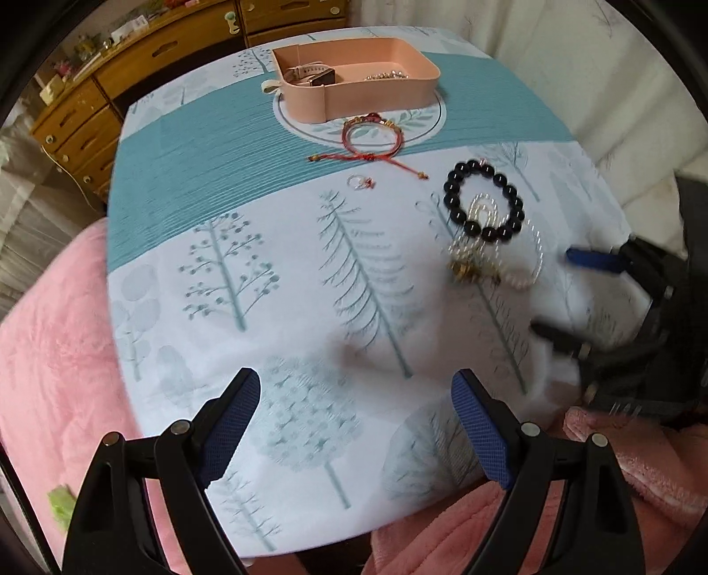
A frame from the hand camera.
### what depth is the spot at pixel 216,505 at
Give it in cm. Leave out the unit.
15.8

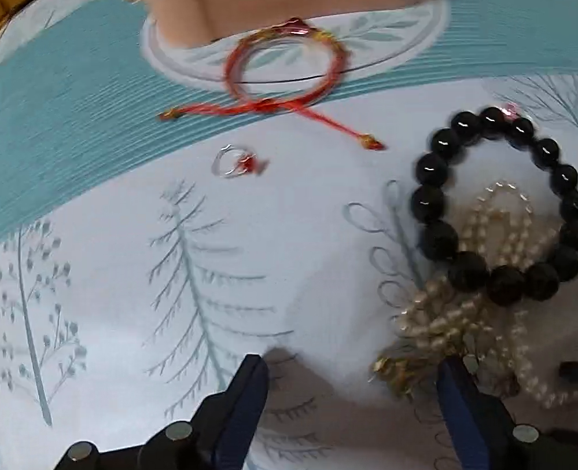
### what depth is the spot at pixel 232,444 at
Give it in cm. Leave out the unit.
8.0

